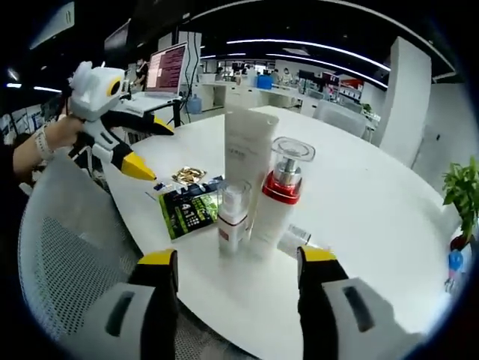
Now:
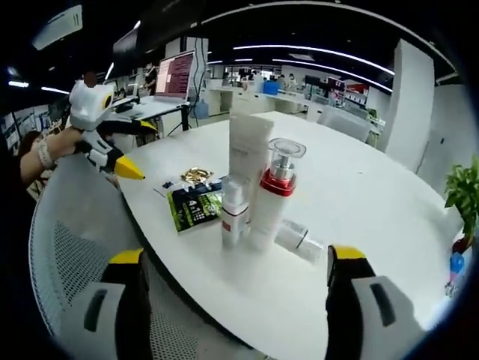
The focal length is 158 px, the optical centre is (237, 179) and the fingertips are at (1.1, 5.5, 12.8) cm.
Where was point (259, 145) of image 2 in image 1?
[258, 145]
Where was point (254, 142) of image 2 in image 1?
[253, 142]
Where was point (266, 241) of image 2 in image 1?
[267, 249]
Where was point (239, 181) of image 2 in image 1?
[238, 189]
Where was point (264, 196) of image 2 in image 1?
[266, 203]
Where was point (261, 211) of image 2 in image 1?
[263, 219]
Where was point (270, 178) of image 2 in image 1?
[273, 182]
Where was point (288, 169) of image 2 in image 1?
[294, 174]
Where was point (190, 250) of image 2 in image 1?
[185, 258]
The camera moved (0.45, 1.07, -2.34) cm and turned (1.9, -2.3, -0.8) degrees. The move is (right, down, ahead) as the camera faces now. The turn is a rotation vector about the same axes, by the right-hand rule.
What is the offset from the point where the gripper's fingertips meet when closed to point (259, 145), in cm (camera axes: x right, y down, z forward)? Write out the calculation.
Same point in image 1: (258, 145)
Lens distortion: small
With the camera's turn undone = (258, 145) rotated by (-1.9, 2.3, 0.8) degrees = (265, 151)
Parallax in x = 265 - 259 = 6 px, too small to triangulate
Depth by eye ~ 16.4 cm
Right of the camera = (x - centre x) * depth / focal length = (259 - 237) * 16.4 / 158 = 2.3 cm
Down from the camera = (y - centre y) * depth / focal length = (145 - 179) * 16.4 / 158 = -3.5 cm
Offset = (right, down, depth) - fingertips = (2.3, -3.5, 16.4) - (1.1, 5.5, 12.8) = (1.2, -9.0, 3.6) cm
Between the fingers? no
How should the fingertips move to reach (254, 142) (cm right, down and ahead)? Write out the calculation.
Same point in image 1: (253, 142)
Lens distortion: small
With the camera's turn undone = (253, 142) rotated by (-1.9, 2.3, 0.8) degrees = (260, 148)
Parallax in x = 260 - 254 = 6 px, too small to triangulate
Depth by eye ~ 16.6 cm
Right of the camera = (x - centre x) * depth / focal length = (254 - 237) * 16.6 / 158 = 1.8 cm
Down from the camera = (y - centre y) * depth / focal length = (142 - 179) * 16.6 / 158 = -3.9 cm
Offset = (right, down, depth) - fingertips = (1.8, -3.9, 16.6) - (1.1, 5.5, 12.8) = (0.7, -9.4, 3.8) cm
Between the fingers? no
